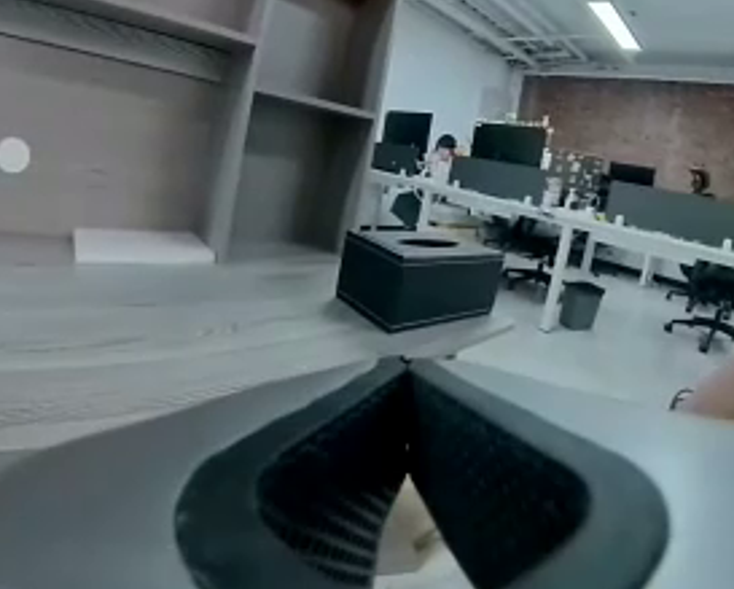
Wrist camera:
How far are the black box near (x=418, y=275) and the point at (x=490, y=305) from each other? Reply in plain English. The direct distance between the black box near (x=418, y=275) and the point at (x=490, y=305) works out to 18 centimetres.
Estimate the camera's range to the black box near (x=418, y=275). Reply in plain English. The black box near (x=418, y=275) lies at roughly 49 centimetres from the camera.
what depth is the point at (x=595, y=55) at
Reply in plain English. The point at (x=595, y=55) appears at a camera distance of 396 centimetres.
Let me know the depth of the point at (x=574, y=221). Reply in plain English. Along the camera's viewing axis, the point at (x=574, y=221) is 231 centimetres out.
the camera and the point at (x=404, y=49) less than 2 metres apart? No.
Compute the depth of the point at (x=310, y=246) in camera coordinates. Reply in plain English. The point at (x=310, y=246) lies at roughly 80 centimetres from the camera.
